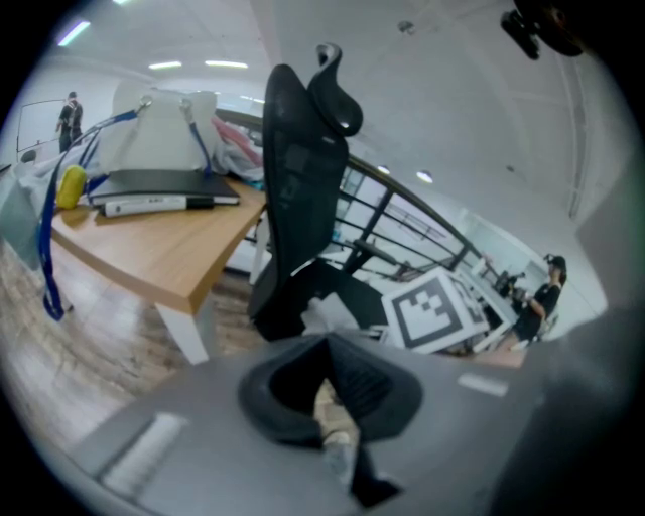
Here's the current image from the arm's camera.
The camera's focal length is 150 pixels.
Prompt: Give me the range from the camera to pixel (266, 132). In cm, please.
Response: 18.3 cm

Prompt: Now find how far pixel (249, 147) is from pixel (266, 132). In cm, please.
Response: 22.8 cm

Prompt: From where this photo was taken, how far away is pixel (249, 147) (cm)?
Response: 33.9 cm

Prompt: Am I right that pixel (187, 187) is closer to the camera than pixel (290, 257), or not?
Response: yep

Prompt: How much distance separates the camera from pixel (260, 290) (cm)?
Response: 38.4 cm

